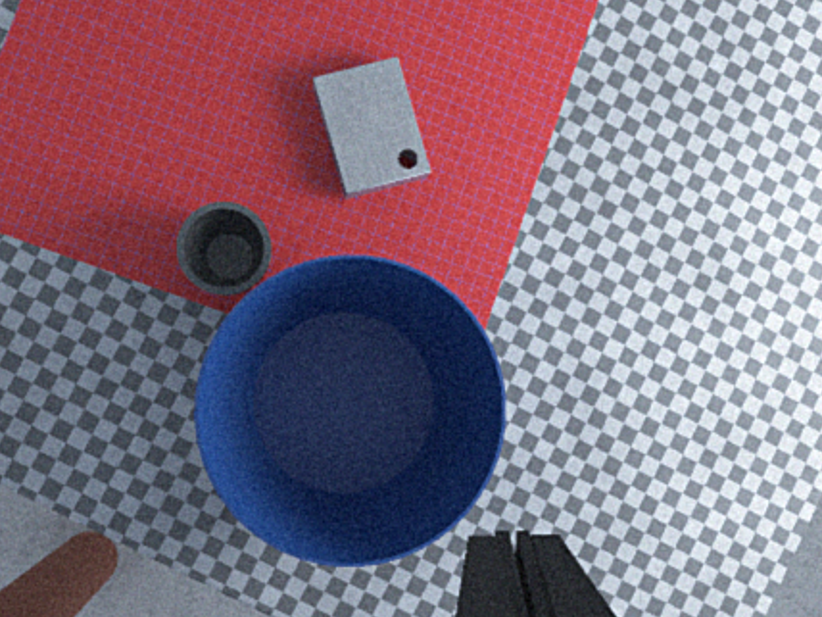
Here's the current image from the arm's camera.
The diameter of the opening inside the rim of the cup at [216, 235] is 4.8 centimetres.
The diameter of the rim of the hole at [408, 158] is 1.3 centimetres.
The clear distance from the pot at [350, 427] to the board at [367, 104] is 6.2 centimetres.
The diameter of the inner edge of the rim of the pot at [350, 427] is 16.6 centimetres.
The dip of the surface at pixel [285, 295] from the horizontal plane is 77°.
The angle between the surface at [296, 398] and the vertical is 90°.
